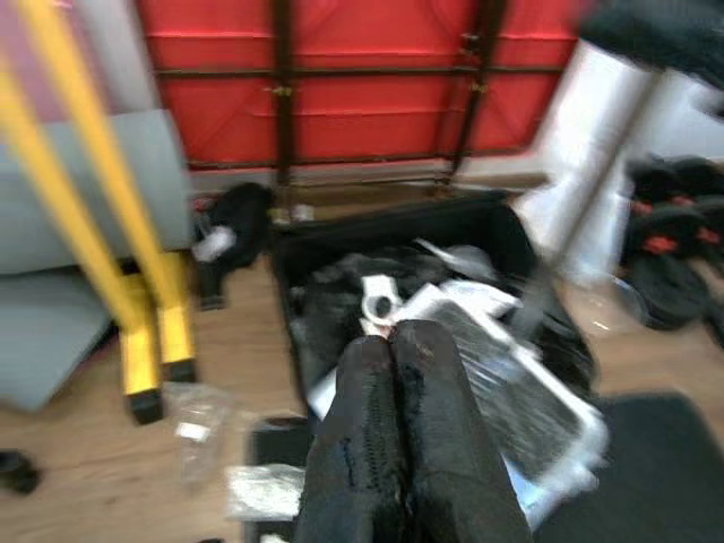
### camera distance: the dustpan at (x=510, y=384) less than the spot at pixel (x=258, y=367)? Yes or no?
Yes

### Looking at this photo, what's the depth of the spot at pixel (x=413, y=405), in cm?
7.1 cm

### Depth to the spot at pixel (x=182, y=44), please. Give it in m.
0.795 m

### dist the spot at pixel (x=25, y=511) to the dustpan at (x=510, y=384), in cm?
84.7 cm

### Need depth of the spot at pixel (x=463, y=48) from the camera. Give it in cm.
89.8 cm

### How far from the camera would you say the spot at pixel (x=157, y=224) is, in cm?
82.9 cm

